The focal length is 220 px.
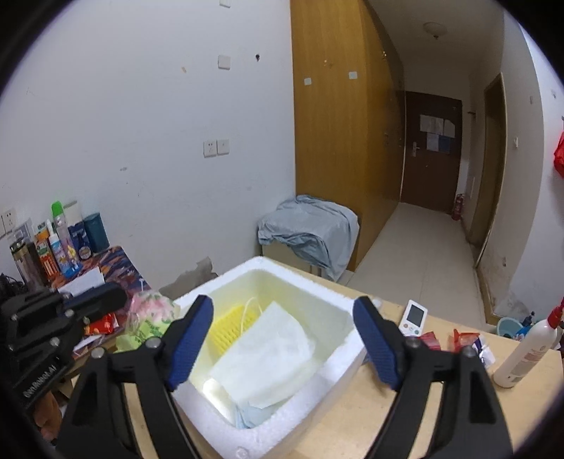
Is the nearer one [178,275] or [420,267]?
[178,275]

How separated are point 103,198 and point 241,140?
83.6 cm

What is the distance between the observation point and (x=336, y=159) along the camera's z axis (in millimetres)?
1452

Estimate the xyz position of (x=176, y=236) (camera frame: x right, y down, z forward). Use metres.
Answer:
(-0.545, -0.021, 1.014)

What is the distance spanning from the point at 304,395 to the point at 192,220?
3.590ft

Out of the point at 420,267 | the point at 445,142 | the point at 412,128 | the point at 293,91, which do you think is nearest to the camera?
the point at 293,91

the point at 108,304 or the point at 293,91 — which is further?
the point at 293,91

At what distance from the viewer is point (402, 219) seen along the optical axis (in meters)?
2.73

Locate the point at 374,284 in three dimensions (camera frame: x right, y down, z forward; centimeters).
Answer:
(72.9, 34.5, 158.1)

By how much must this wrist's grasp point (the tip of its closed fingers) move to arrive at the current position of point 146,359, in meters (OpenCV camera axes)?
(-0.051, 0.007, -0.071)

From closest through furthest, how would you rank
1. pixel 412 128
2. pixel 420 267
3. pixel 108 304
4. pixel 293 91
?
pixel 108 304 → pixel 293 91 → pixel 420 267 → pixel 412 128

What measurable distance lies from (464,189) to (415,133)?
1.26m

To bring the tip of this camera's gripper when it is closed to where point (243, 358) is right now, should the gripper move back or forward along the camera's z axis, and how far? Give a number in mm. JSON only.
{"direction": "forward", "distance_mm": 78}

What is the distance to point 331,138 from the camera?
140.4 centimetres

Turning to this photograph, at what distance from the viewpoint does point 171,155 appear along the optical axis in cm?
86.8

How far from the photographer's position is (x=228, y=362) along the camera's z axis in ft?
0.67

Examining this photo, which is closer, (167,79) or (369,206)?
(167,79)

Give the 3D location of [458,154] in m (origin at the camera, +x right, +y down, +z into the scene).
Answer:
(2.893, -1.414, 2.462)

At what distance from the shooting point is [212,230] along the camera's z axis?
3.947ft

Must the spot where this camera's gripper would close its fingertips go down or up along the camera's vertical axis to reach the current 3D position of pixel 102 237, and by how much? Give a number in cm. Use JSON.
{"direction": "up", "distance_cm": 5.0}

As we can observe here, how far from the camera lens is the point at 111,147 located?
619 millimetres

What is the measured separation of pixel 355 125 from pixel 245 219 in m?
0.98

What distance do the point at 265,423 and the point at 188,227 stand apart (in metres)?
1.09

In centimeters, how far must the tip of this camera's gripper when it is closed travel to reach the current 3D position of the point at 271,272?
12.4

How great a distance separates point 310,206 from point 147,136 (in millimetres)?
1184

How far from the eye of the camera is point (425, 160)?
2.90 m

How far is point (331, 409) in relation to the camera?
8.80 inches
